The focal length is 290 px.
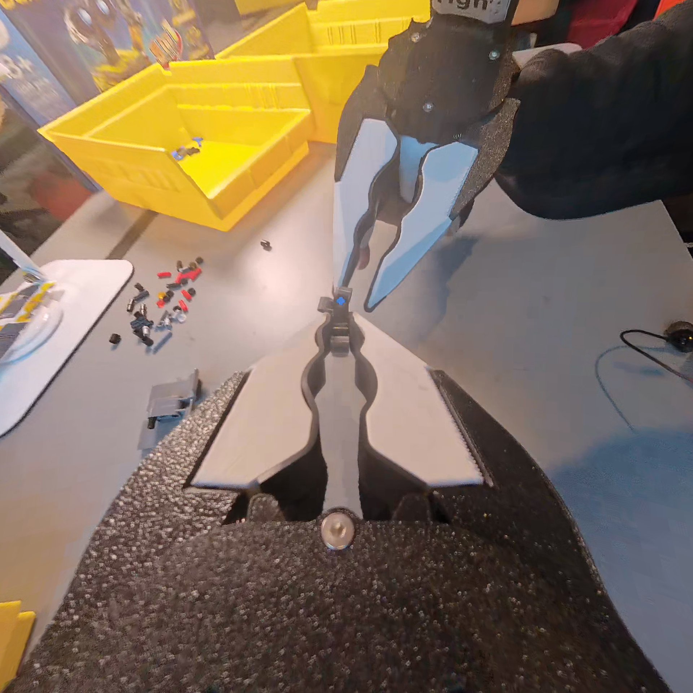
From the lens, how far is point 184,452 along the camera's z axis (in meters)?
0.070

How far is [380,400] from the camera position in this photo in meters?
0.086

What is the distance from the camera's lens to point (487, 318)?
9.19 inches

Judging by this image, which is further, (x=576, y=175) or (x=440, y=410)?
(x=576, y=175)

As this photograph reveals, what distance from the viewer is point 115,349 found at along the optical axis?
293mm

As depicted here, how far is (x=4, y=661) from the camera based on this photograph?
0.525 ft

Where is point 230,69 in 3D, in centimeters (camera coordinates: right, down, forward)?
(-15.9, -37.9, 39.8)

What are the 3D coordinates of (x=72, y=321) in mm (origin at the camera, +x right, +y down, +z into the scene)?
(-305, -28, 323)

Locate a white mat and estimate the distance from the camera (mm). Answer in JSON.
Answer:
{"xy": [75, 300], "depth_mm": 343}

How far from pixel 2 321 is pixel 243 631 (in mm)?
482

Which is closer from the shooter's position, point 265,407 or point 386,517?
point 265,407

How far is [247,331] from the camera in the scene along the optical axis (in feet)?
0.900

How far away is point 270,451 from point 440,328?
19.6 cm

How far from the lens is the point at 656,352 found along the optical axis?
19.5cm

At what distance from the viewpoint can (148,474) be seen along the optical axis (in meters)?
0.065

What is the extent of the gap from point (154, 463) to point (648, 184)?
0.400 meters

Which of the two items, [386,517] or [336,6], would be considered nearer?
[386,517]

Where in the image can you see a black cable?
(640, 344)

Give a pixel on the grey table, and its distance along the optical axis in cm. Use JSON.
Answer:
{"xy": [487, 300], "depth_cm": 24.2}

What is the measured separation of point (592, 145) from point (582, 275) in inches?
4.91
